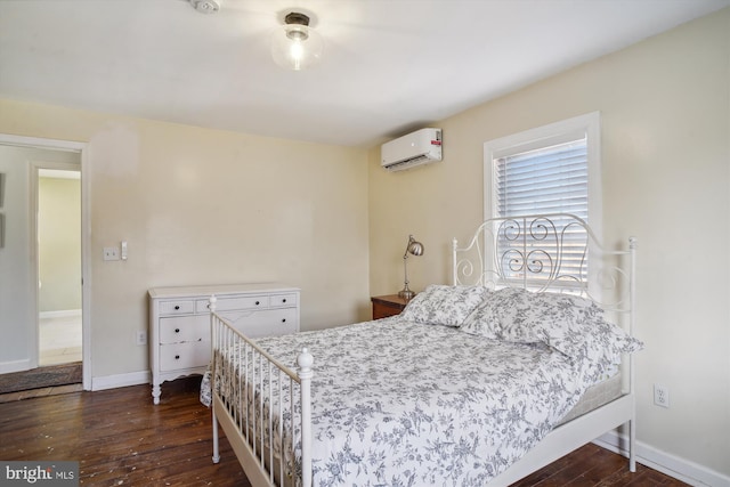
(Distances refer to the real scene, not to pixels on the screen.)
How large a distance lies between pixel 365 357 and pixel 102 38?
85.4 inches

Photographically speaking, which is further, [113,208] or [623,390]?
[113,208]

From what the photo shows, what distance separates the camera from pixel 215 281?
11.8ft

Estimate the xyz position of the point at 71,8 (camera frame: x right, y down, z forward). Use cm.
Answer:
(-137, -109, 177)

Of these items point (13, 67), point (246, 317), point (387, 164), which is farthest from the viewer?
point (387, 164)

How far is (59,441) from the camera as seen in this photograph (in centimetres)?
231

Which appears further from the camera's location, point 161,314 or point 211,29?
point 161,314

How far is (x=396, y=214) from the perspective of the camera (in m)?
3.97

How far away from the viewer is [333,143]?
412 centimetres

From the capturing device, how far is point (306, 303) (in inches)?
160

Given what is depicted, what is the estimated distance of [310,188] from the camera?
4094 mm

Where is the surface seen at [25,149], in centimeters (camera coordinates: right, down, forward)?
(-327, -90, 366)

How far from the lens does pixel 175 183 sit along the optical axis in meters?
3.44

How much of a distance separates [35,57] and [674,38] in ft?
11.6

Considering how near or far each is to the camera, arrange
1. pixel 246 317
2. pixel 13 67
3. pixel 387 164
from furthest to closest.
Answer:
pixel 387 164 > pixel 246 317 > pixel 13 67

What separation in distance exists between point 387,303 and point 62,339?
4243 mm

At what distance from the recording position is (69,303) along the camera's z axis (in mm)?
6223

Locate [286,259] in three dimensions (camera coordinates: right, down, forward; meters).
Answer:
(-0.81, 0.17, 3.96)

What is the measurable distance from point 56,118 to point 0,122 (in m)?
0.34

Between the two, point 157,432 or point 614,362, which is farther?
point 157,432

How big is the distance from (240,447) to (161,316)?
5.42 ft

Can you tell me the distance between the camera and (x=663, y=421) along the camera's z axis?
6.66ft

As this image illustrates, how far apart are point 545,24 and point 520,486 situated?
232cm
